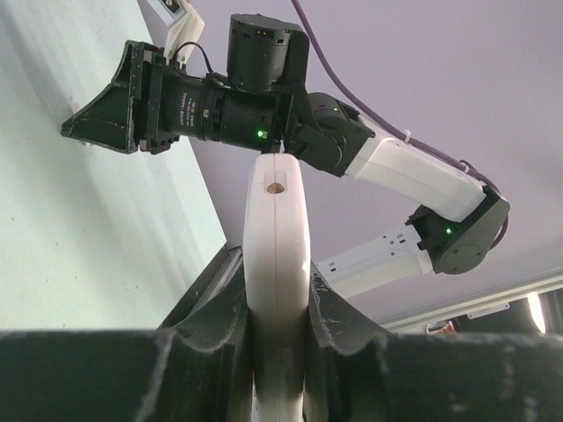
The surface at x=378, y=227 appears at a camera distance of 82 centimeters.
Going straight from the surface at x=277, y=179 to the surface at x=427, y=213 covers 42 centimeters.
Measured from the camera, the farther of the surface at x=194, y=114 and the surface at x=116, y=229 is the surface at x=116, y=229.
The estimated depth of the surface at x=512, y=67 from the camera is 72 centimeters.
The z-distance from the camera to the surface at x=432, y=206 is 43 centimeters.
